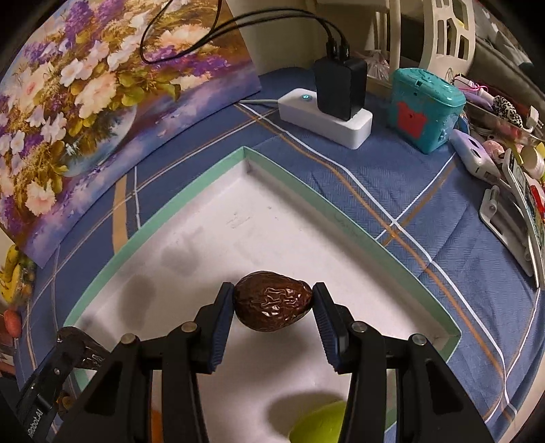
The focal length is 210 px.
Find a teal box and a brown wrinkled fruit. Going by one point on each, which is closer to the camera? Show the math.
Teal box: pixel (426, 105), depth: about 14.0 cm
Brown wrinkled fruit: pixel (269, 300), depth: about 10.2 cm
Depths: 10.2 < 14.0
Closer to the camera: brown wrinkled fruit
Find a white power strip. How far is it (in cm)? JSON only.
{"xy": [298, 106], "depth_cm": 21.6}
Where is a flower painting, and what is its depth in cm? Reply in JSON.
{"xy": [118, 109], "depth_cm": 20.6}
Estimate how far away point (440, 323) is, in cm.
9.7
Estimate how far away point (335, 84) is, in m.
0.156
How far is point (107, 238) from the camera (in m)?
0.209
